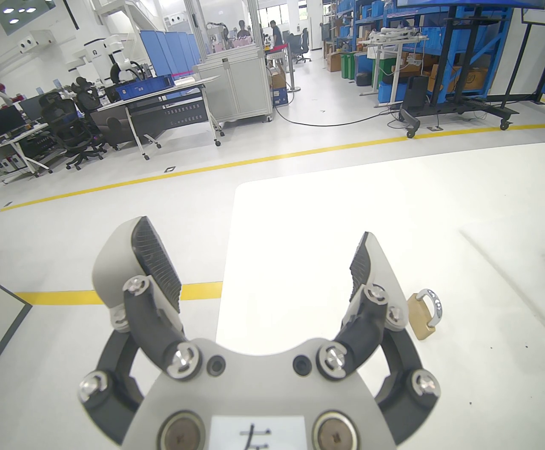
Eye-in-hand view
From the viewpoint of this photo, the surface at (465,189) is 379 mm away.
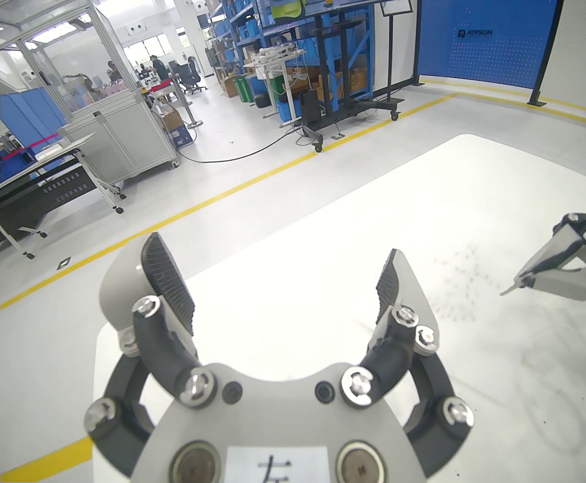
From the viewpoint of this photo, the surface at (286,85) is 2693 mm away.
